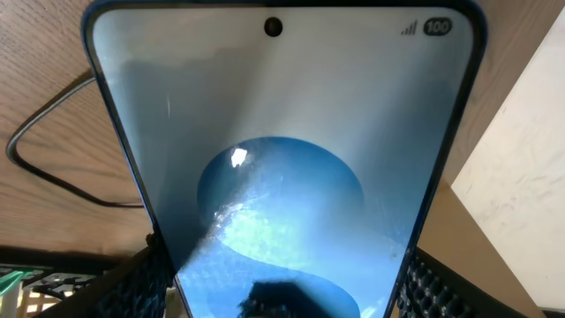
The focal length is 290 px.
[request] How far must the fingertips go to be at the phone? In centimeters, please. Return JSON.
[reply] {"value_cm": 5.6}
